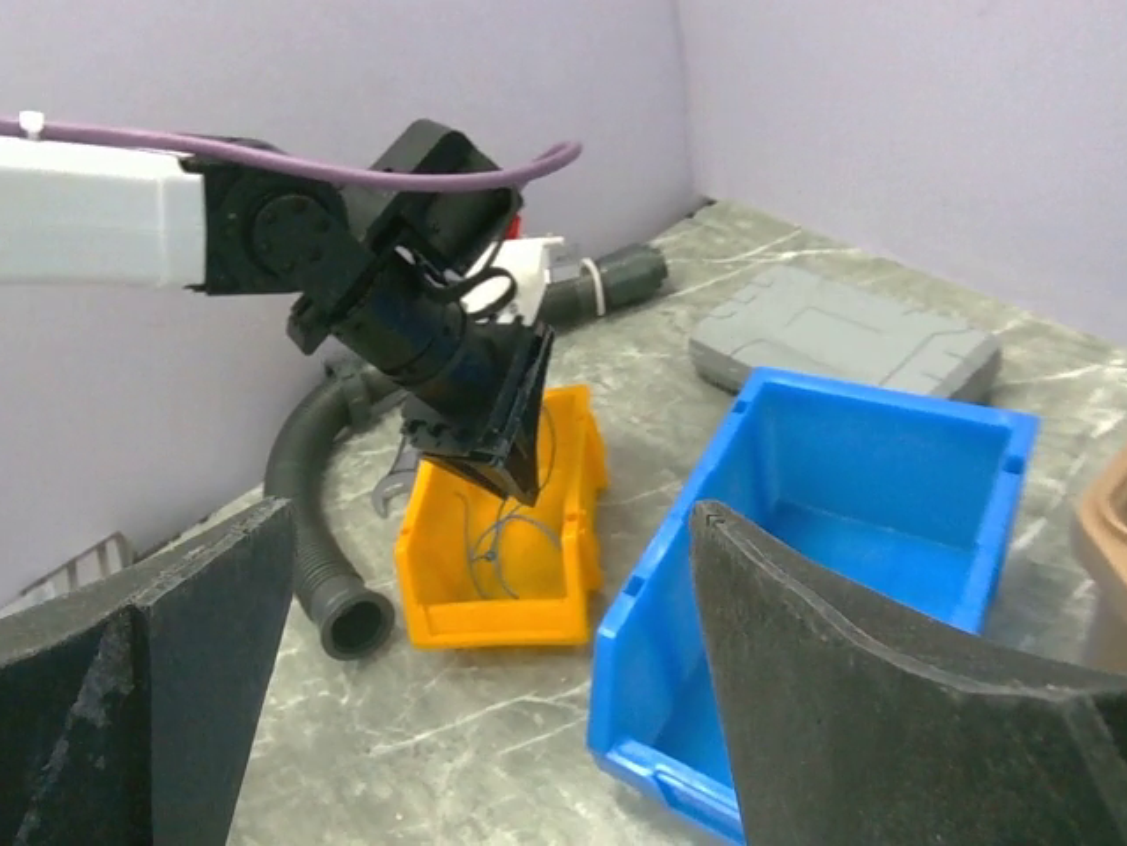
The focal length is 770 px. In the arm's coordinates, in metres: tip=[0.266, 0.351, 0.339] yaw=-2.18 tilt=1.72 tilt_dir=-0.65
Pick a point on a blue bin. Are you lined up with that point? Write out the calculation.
Blue bin: at (870, 471)
Spot straight below the gripper: below the picture
Offset right in the picture ≈ 0.149 m
Offset up in the picture ≈ 0.228 m
Picture right, in the arm's axes = (cos(yaw), sin(yaw)) = (cos(-2.18), sin(-2.18)) = (-0.572, -0.820)
Picture up, in the arm's axes = (-sin(yaw), cos(yaw)) = (0.820, -0.572)
Move = offset right × picture right + offset up × picture up = 0.149 × (-0.572, -0.820) + 0.228 × (0.820, -0.572) = (0.102, -0.253) m
Target = tip + move = (0.266, 0.351) + (0.102, -0.253) = (0.368, 0.098) m
Distance to move = √(0.102² + (-0.253)²) = 0.273 m
Lined up (within 0.02 m)? 0.273 ≥ 0.02, so no
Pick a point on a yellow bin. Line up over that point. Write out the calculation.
Yellow bin: at (497, 559)
Spot straight below the gripper: below the picture
Offset right in the picture ≈ -0.105 m
Offset up in the picture ≈ 0.259 m
Picture right, in the arm's axes = (cos(yaw), sin(yaw)) = (cos(-2.18), sin(-2.18)) = (-0.572, -0.820)
Picture up, in the arm's axes = (-sin(yaw), cos(yaw)) = (0.820, -0.572)
Move = offset right × picture right + offset up × picture up = -0.105 × (-0.572, -0.820) + 0.259 × (0.820, -0.572) = (0.272, -0.062) m
Target = tip + move = (0.266, 0.351) + (0.272, -0.062) = (0.538, 0.289) m
Distance to move = √(0.272² + (-0.062)²) = 0.279 m
Already lined up (within 0.02 m)? 0.279 ≥ 0.02, so no
